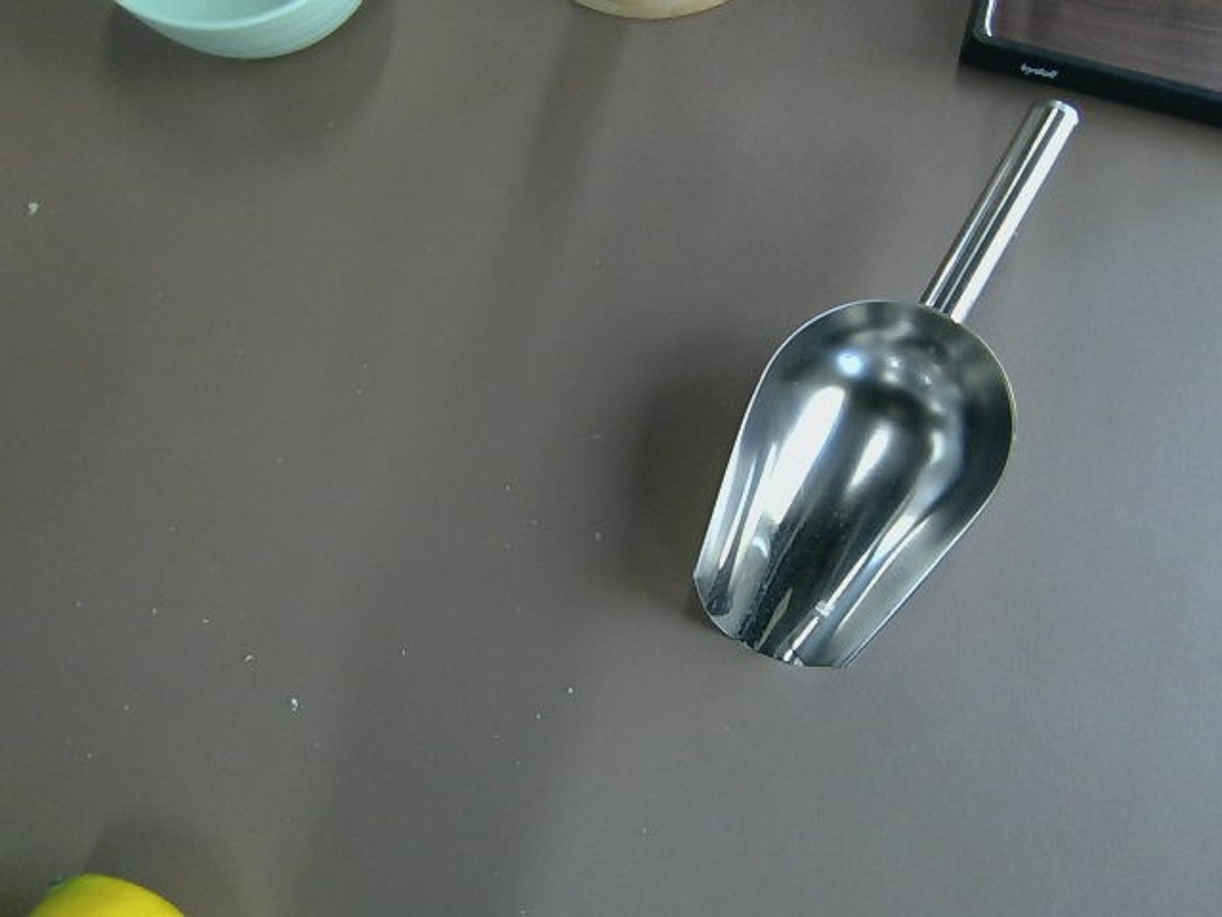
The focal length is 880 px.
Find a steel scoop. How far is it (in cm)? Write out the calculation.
Location: (867, 459)
Opposite edges: (829, 311), (1005, 460)
Size in pixels = sqrt((1005 - 829)**2 + (460 - 311)**2) = 231 px
True size ~ 8.5 cm
Distance from the camera = focal length * true size / size in pixels = 880 * 8.5 / 231 = 32.4 cm
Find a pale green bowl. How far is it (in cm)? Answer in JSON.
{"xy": [239, 33], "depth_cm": 35.3}
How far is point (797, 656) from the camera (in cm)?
34.4
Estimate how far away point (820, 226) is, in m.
0.386
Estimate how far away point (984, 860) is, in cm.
34.1
